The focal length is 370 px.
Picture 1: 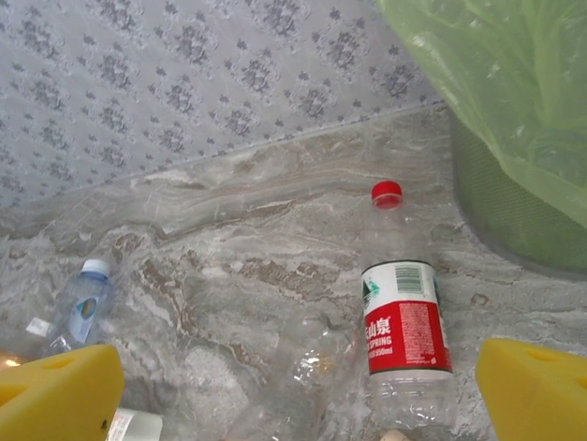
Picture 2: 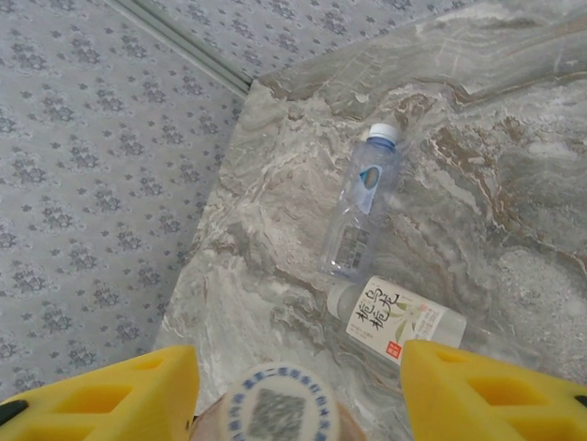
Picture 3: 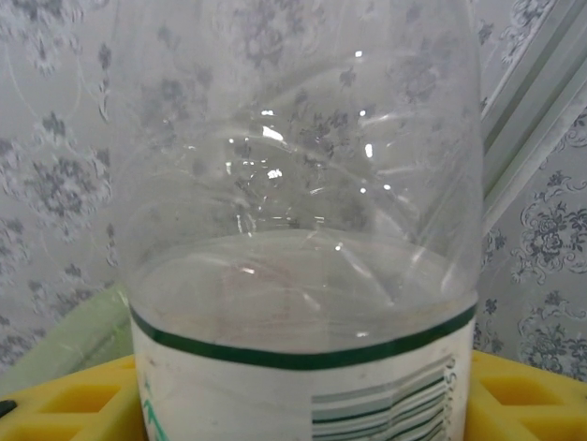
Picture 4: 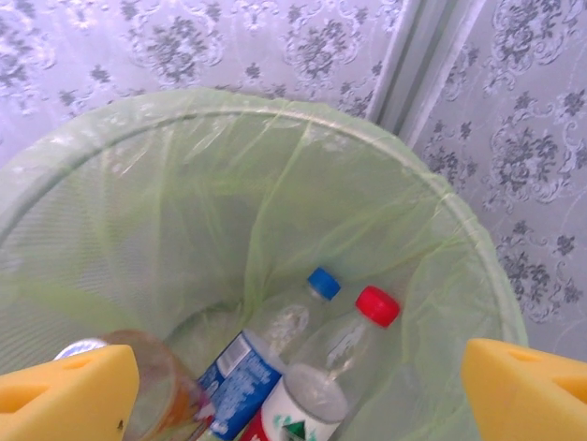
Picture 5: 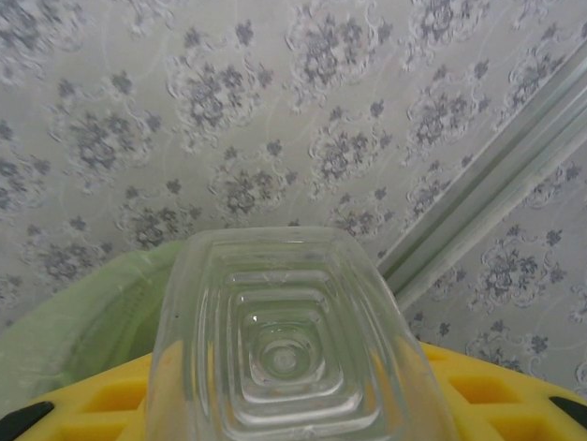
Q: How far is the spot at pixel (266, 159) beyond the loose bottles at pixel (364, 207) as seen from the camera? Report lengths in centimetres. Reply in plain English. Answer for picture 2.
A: The gap is 24.4 cm.
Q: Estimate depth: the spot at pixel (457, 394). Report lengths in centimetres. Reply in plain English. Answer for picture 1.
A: Its depth is about 30.2 cm.
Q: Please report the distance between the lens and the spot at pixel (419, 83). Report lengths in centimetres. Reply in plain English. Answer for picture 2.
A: Looks like 44.8 cm.
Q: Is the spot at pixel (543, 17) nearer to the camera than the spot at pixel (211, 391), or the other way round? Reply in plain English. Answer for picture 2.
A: The spot at pixel (543, 17), I think.
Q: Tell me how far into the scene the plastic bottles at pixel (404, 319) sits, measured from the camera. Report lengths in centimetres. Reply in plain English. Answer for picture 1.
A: It's 29.0 cm away.
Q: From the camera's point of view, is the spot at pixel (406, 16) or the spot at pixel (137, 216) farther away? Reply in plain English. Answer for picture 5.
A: I think the spot at pixel (137, 216).
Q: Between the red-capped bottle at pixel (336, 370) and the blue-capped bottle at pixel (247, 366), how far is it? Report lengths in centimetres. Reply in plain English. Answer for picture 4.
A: The distance is about 8.1 cm.
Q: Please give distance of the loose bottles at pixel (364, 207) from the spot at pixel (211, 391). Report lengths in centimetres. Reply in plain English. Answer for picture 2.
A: They're about 35.5 cm apart.
